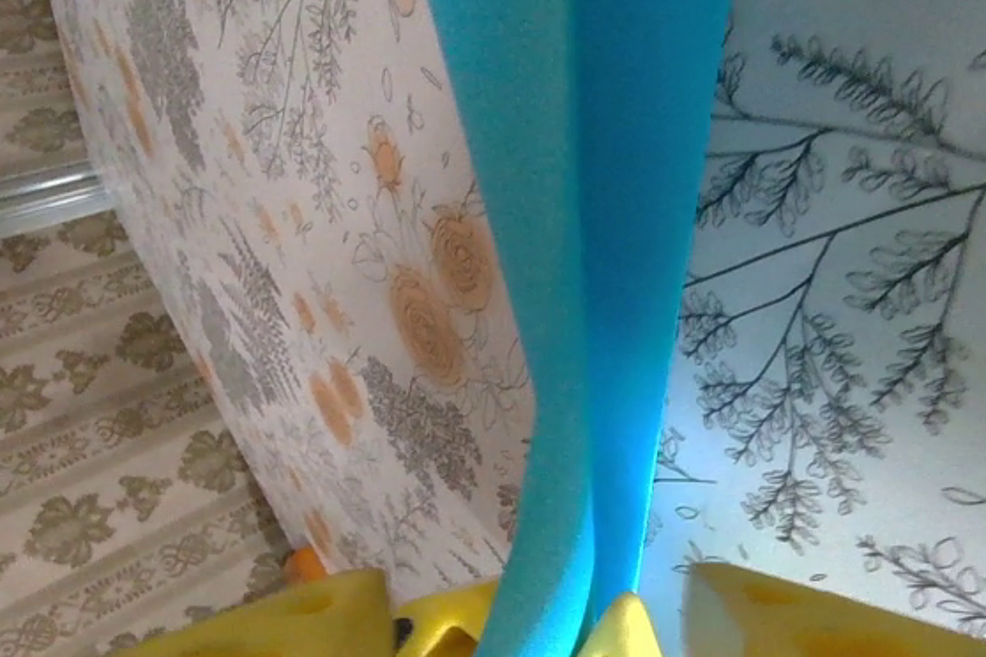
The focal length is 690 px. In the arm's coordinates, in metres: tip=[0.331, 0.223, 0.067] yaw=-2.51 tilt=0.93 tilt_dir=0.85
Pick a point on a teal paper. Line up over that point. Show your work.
Teal paper: pixel (580, 20)
Where the gripper would land: (781, 429)
Error right in the image: about -0.037 m
Error up in the image: about 0.063 m
Image right, in the arm's axes = (cos(yaw), sin(yaw)) = (cos(-2.51), sin(-2.51)) = (-0.807, -0.590)
Image up, in the arm's axes = (-sin(yaw), cos(yaw)) = (0.590, -0.807)
Move = error right * image right + error up * image up = -0.037 * (-0.807, -0.590) + 0.063 * (0.590, -0.807) = (0.067, -0.029) m
Target = tip + move = (0.331, 0.223) + (0.067, -0.029) = (0.398, 0.194) m
Distance to move = sqrt(0.067^2 + (-0.029)^2) = 0.073 m
Lined up before moving (within 0.02 m)? 0.073 >= 0.02, so no
